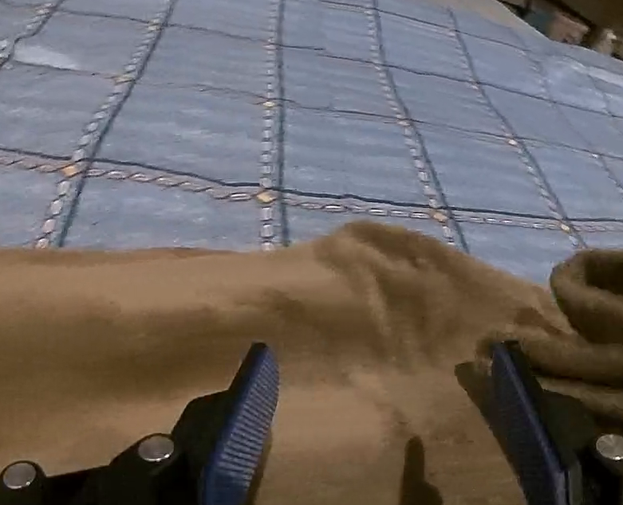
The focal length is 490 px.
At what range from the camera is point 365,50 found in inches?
21.65

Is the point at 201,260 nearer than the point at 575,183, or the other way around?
the point at 201,260

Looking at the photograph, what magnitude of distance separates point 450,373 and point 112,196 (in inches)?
8.57

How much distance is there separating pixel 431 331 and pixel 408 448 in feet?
0.222

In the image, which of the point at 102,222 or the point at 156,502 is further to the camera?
the point at 102,222

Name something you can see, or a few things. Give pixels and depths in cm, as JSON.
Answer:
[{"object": "blue checked quilt", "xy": [232, 99], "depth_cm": 39.9}]

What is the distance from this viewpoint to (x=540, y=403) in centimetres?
8.8

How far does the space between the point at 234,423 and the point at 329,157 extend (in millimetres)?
305

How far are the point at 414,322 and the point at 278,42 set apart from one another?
1.292ft

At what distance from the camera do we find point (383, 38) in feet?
1.896

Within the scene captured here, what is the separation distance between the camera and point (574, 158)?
49.8 cm

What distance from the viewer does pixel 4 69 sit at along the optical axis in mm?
341

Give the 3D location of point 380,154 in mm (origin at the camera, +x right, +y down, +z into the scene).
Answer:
(56, -81, 397)

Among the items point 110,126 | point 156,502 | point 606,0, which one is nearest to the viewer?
point 156,502

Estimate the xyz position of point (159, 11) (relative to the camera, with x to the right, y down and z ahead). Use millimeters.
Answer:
(-178, -264, 486)

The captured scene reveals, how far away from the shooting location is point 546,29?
2.732 m

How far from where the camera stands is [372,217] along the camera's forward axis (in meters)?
0.337

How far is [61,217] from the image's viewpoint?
0.859ft
